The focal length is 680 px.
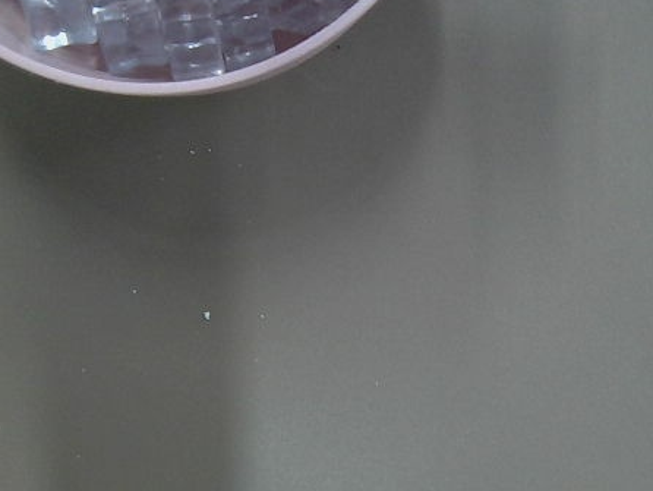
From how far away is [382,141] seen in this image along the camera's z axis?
11.87 inches

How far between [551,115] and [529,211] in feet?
0.142

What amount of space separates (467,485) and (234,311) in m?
0.133

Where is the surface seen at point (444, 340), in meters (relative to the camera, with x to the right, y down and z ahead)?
(0.053, 0.043, 0.303)

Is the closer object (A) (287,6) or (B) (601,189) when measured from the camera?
(A) (287,6)

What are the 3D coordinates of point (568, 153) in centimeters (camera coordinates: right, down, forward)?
(10.7, -4.1, 30.0)

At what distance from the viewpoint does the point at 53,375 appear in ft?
1.005

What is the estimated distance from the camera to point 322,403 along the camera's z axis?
30.5cm

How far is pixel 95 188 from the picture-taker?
0.997ft

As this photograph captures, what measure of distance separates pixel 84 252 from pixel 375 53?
0.516ft

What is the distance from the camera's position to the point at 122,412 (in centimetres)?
30.6

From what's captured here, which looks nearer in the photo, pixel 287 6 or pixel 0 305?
pixel 287 6

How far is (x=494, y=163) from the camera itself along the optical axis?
301 mm

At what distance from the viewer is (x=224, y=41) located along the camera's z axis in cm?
24.7

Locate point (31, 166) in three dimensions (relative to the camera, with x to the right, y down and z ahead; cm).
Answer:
(-13.2, -3.5, 30.4)

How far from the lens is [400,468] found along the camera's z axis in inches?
11.99

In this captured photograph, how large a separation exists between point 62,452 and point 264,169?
0.160m

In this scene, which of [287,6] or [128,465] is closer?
[287,6]

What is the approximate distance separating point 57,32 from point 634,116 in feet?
0.778

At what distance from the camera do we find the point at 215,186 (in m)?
0.303

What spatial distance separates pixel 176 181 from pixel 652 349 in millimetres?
226
